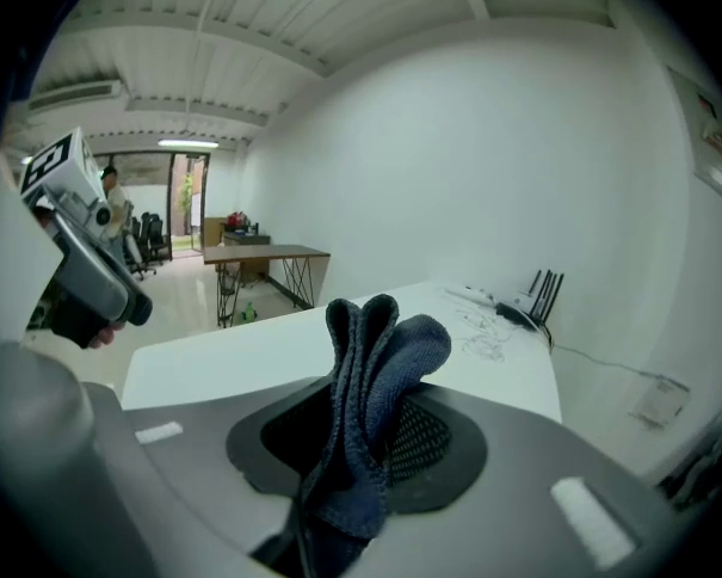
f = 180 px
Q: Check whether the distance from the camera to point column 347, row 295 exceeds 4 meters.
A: no
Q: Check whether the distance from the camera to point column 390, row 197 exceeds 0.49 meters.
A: yes
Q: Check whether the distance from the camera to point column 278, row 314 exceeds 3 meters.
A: no
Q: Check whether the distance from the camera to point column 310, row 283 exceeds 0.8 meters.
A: yes
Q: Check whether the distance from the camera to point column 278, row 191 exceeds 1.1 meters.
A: yes
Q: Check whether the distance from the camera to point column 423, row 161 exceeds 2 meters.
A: no
